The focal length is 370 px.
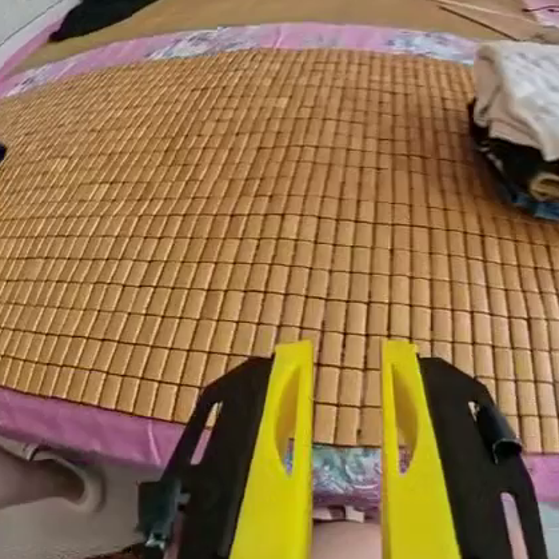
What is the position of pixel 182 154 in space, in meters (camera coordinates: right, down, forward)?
(-0.187, -0.238, 0.698)

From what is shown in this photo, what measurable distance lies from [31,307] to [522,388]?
72.5 centimetres

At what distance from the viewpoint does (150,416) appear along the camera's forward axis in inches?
16.85

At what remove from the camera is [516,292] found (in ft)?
1.487

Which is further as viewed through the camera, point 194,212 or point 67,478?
point 67,478

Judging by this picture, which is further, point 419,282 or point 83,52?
point 83,52

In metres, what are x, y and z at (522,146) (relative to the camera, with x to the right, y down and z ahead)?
(0.347, -0.214, 0.471)

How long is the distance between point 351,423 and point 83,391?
0.351 meters

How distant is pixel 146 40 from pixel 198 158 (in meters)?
0.784

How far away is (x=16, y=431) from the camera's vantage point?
0.494 m

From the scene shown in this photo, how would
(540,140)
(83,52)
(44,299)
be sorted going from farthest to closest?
(83,52), (44,299), (540,140)

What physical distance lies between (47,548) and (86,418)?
0.924m

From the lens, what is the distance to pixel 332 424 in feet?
1.285

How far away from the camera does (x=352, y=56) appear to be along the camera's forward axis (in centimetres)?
87.2

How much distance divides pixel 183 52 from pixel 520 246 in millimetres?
1016

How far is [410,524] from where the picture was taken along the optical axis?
0.056 metres

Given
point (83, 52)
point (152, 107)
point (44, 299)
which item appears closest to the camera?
point (44, 299)

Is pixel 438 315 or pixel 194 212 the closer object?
pixel 438 315

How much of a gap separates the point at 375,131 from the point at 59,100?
906 mm

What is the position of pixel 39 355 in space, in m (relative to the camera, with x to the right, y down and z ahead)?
(-0.361, 0.096, 0.501)

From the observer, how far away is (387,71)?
81.8 cm

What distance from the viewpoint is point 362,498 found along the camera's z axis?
363 mm

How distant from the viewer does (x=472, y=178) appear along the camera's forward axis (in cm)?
58.8
